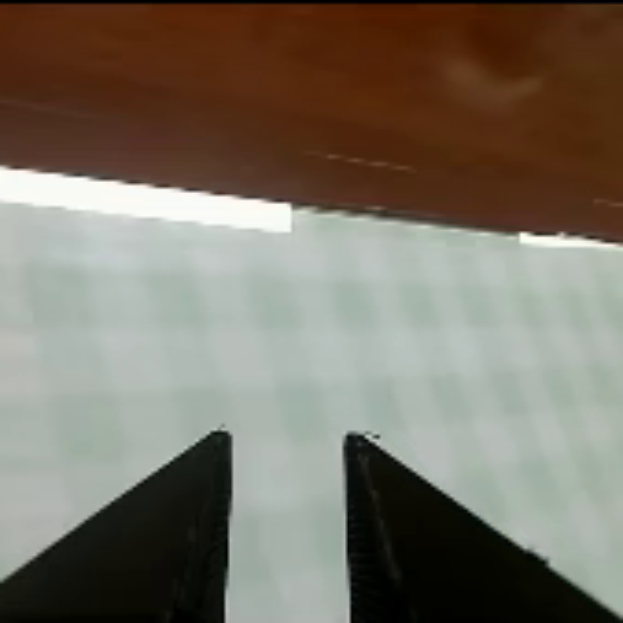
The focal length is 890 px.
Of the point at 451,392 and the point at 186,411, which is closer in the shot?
the point at 186,411

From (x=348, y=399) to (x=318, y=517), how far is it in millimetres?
94

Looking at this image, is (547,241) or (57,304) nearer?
(57,304)

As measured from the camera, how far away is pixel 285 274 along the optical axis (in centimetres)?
62.2

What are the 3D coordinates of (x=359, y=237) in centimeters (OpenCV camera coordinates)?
(3.7, -5.8, 69.4)

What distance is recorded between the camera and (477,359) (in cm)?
72.4

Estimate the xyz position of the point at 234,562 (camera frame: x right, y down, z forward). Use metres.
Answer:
(-0.044, 0.141, 0.495)

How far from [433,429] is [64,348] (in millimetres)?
289

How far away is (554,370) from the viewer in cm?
79.2

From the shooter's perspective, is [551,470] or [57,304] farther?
[551,470]

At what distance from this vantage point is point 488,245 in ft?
2.655

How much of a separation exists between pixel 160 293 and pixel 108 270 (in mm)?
35

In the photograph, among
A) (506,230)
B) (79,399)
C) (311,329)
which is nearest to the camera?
(79,399)

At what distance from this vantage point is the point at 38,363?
47.1cm

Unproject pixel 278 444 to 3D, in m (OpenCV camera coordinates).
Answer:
(-0.021, 0.083, 0.552)

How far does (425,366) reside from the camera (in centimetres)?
67.8

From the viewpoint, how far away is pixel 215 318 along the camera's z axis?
1.851ft

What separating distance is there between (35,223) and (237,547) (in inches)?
8.63

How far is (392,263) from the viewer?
0.706 m

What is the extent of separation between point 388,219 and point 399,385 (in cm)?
15.3

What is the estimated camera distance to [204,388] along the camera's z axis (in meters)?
0.534

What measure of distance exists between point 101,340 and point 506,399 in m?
0.362

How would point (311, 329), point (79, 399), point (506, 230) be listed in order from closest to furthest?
point (79, 399) → point (311, 329) → point (506, 230)
